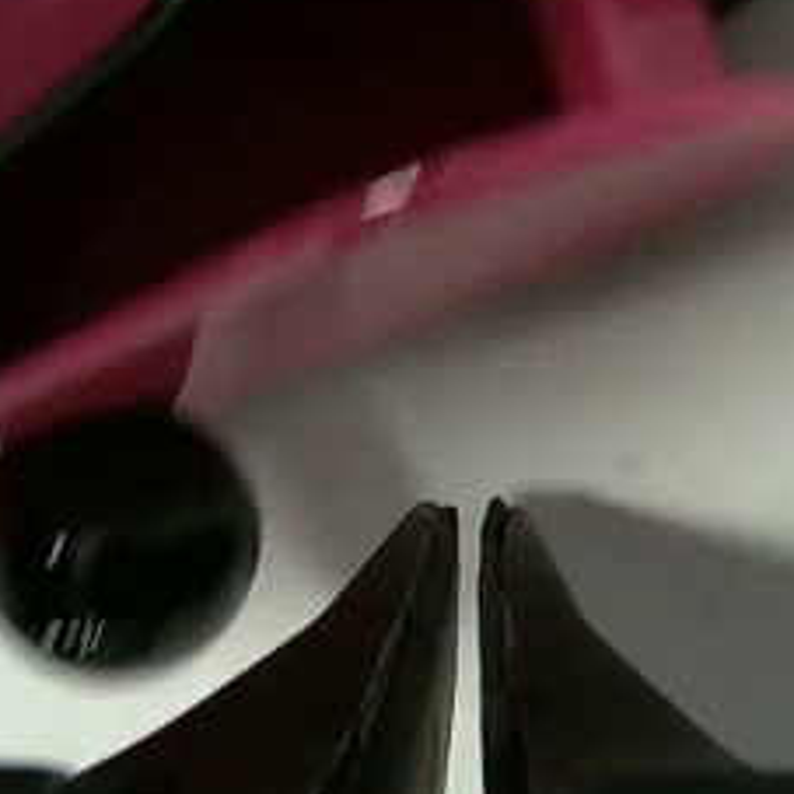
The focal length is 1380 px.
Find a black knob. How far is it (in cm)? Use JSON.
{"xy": [113, 533], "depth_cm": 14.0}
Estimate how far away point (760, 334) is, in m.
0.133
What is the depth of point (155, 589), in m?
0.142
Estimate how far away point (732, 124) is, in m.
0.094
